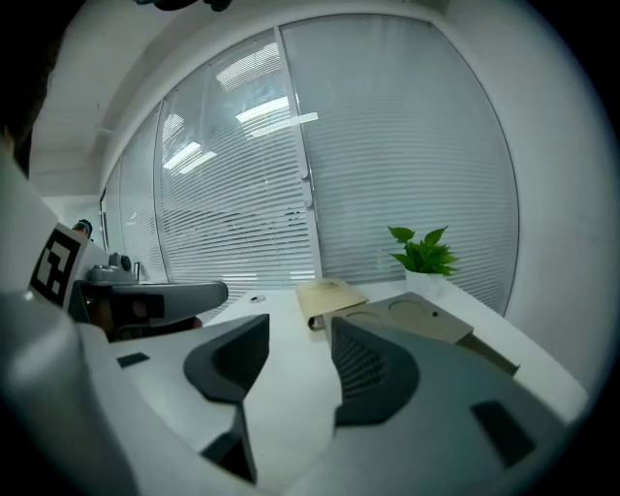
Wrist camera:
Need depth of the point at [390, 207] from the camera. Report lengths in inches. About 19.0 in.
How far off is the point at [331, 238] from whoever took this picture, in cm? About 54.8 cm.
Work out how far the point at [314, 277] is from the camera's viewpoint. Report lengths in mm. About 577 mm.
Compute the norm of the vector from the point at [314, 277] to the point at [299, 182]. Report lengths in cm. About 37.6 cm.
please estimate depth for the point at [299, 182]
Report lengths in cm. About 52.9 cm.
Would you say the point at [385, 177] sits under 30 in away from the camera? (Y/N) Y.
